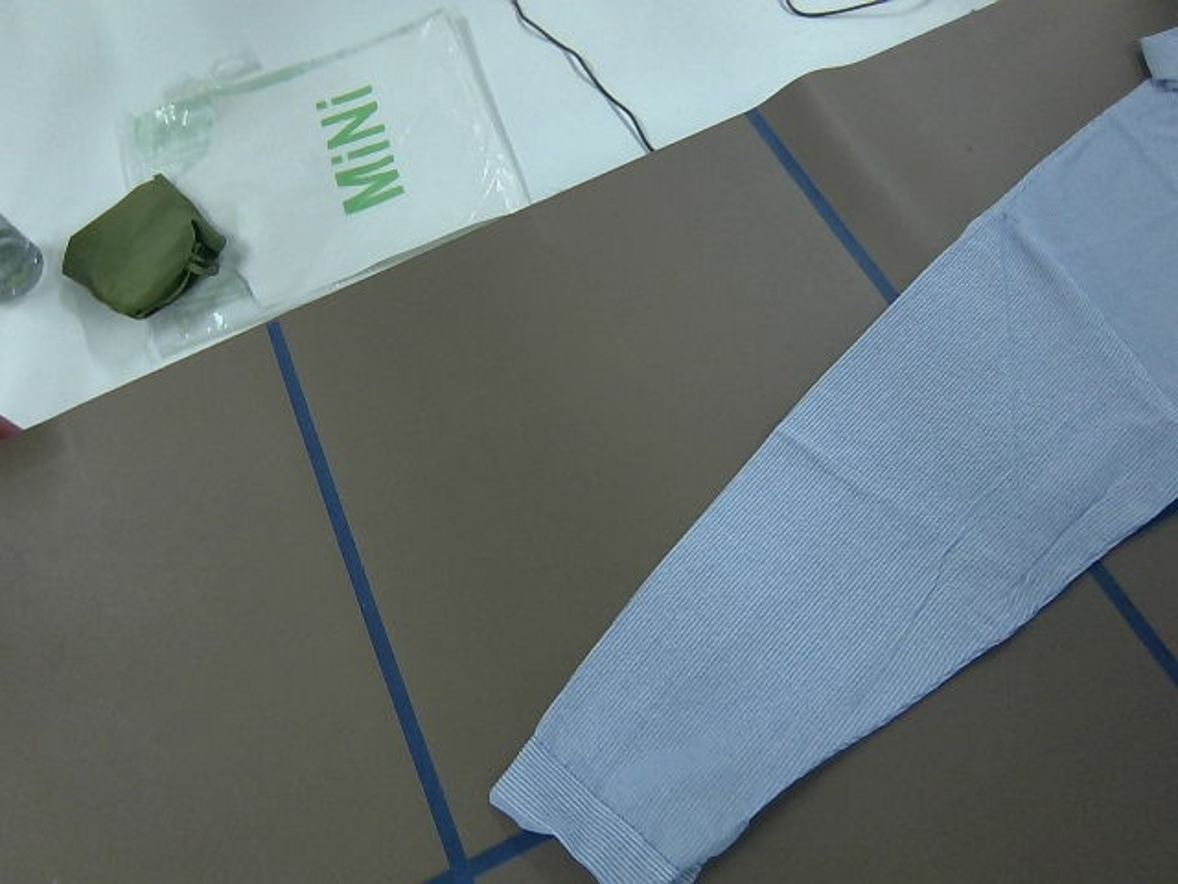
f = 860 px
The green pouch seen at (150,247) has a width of 11.6 centimetres.
